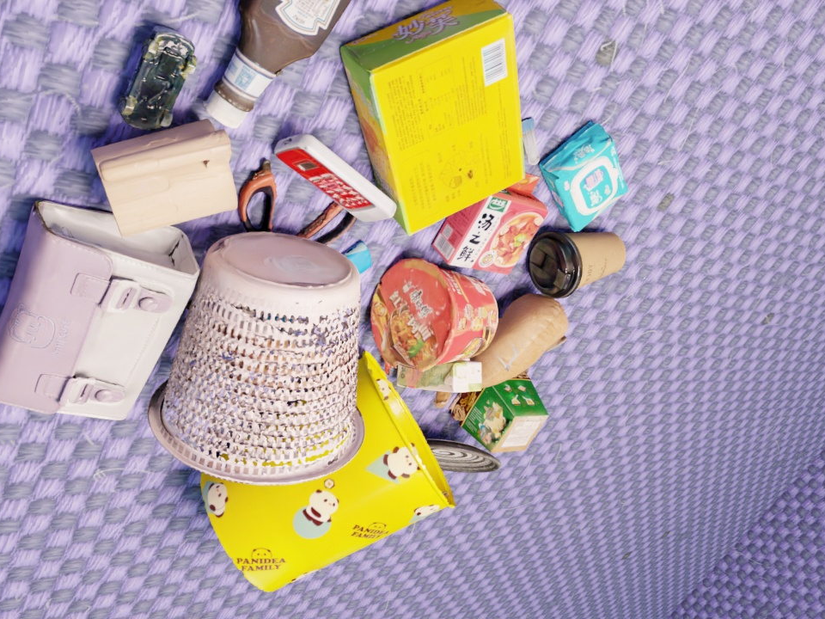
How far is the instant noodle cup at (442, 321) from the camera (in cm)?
98.4
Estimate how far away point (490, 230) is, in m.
0.961
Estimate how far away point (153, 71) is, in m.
0.647
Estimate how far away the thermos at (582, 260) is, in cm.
109.2
